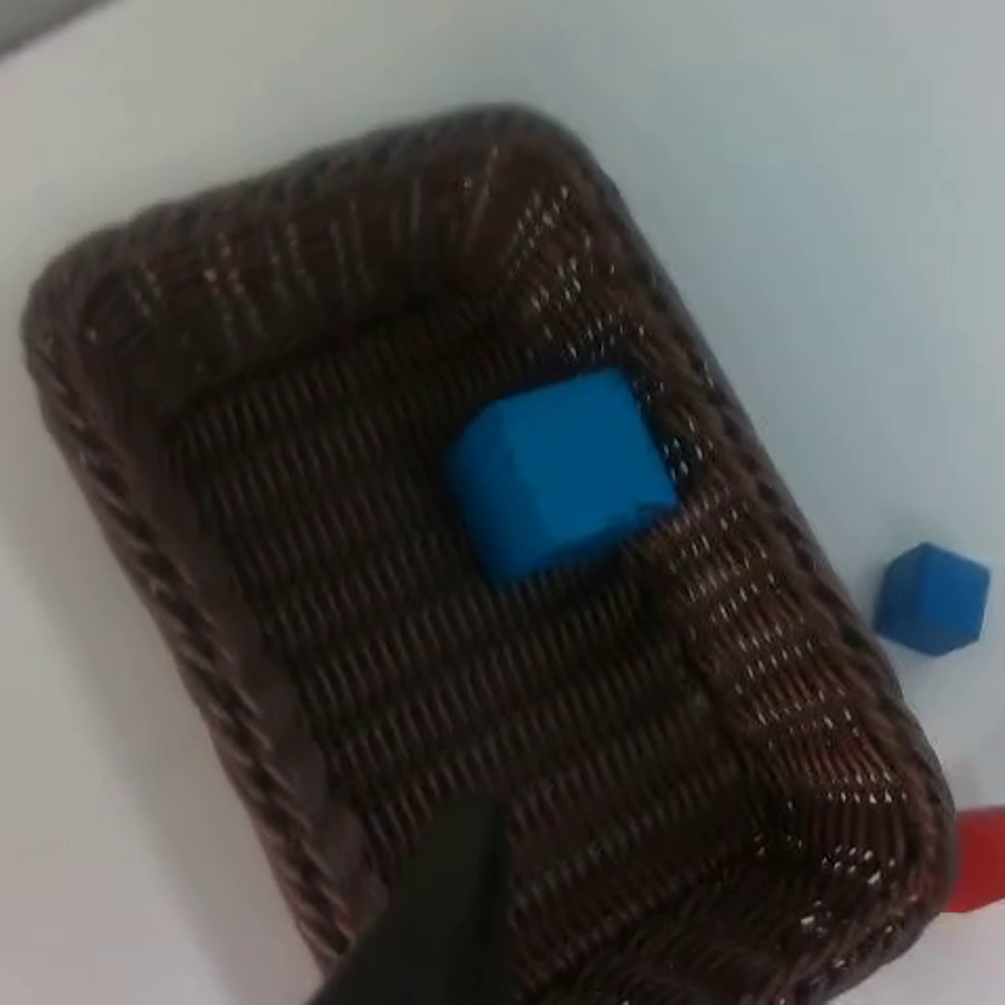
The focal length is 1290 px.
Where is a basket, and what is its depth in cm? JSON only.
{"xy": [106, 461], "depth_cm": 36.3}
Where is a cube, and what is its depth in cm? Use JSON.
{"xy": [556, 476], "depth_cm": 39.5}
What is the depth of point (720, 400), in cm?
41.2
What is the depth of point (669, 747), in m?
0.44
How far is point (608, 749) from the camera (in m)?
0.43
